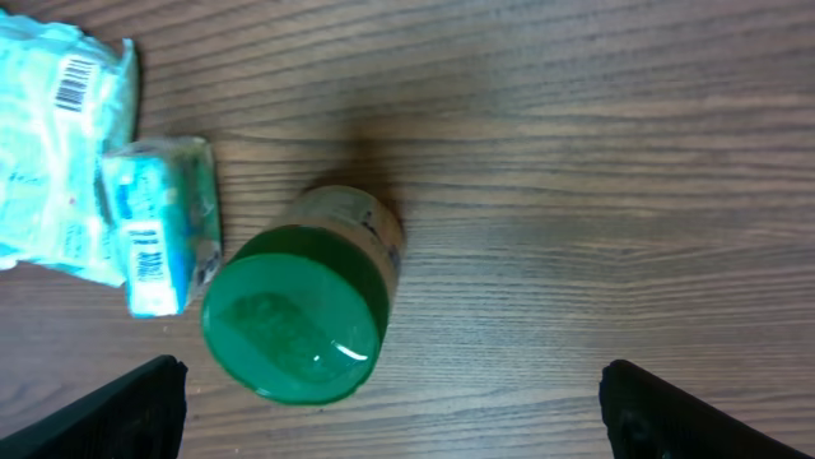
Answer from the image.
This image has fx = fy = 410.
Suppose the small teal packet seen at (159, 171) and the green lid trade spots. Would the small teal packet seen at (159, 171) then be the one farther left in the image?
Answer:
no
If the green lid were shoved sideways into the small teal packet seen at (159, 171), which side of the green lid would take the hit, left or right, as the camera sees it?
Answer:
left
